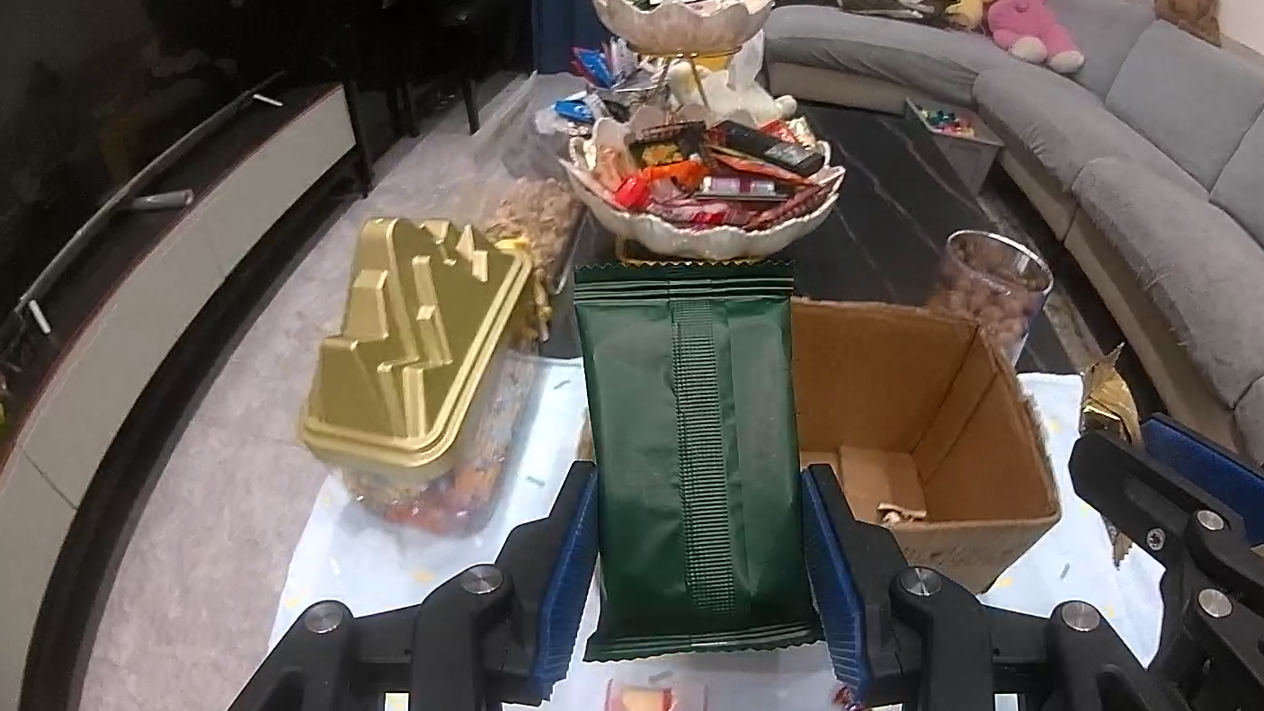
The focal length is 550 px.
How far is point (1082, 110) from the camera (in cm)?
131.6
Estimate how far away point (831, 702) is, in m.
0.280
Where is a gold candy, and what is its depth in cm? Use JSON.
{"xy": [1107, 400], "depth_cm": 11.1}
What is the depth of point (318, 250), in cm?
127.9
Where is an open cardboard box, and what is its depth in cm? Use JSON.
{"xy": [994, 418], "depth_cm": 29.8}
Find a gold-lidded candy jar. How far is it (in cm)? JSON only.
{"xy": [419, 355], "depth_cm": 30.5}
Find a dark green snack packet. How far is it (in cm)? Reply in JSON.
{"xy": [693, 445], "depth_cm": 11.8}
